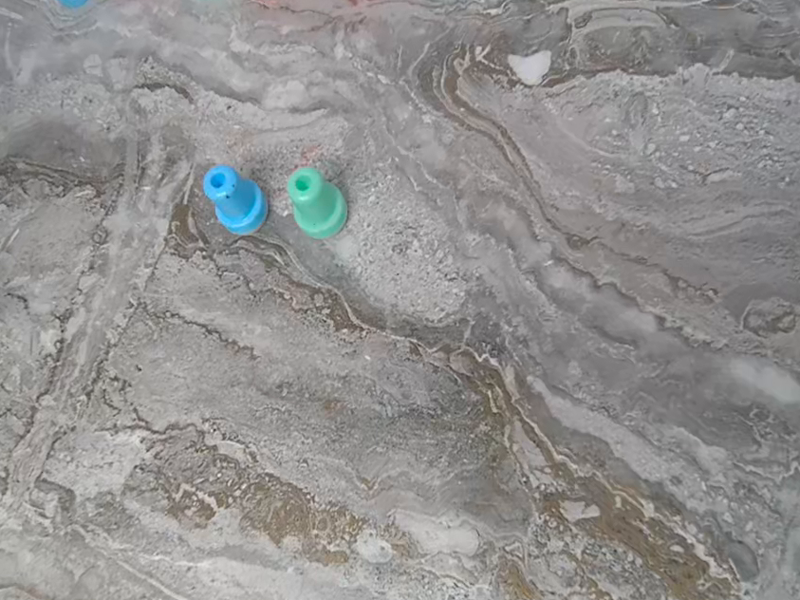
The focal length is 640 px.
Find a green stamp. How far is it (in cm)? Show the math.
Position in the image: (314, 204)
Edge pixels: (305, 166), (329, 237)
Apparent span = √((329 − 305)² + (237 − 166)²) = 75 px
Real span ≈ 3.4 cm
Depth = focal length × real span ÷ apparent span = 640 × 3.4 ÷ 75 = 29.0 cm
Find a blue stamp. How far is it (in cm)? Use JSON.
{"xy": [233, 200], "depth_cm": 30.8}
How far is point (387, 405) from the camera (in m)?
0.302
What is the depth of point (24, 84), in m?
0.382
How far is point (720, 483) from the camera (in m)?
0.268
